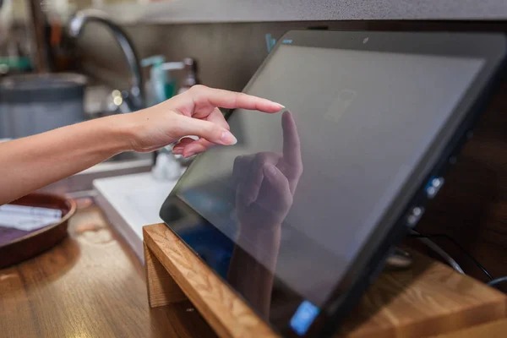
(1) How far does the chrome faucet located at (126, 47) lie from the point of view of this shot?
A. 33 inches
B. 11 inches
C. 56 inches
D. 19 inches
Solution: C
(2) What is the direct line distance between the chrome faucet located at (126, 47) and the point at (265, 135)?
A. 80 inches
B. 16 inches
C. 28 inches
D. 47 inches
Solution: C
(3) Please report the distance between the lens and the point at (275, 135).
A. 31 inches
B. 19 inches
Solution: A
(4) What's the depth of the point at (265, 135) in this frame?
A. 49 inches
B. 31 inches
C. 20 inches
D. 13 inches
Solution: B
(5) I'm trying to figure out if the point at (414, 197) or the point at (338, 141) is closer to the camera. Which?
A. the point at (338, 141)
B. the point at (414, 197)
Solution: B
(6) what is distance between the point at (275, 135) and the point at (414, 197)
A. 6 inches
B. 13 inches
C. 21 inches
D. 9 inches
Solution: D
